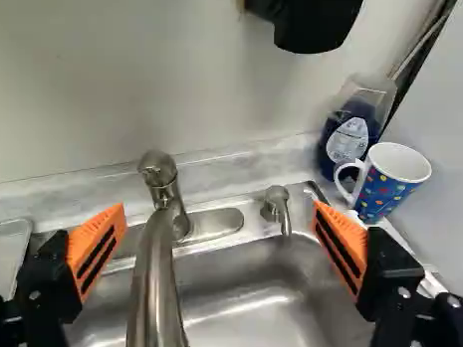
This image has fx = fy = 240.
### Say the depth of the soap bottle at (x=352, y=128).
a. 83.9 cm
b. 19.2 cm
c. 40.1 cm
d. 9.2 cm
c.

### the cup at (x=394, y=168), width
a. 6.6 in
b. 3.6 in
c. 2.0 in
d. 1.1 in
b.

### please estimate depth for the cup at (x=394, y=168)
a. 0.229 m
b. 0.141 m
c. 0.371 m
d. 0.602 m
c.

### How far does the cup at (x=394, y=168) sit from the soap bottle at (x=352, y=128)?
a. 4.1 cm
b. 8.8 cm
b.

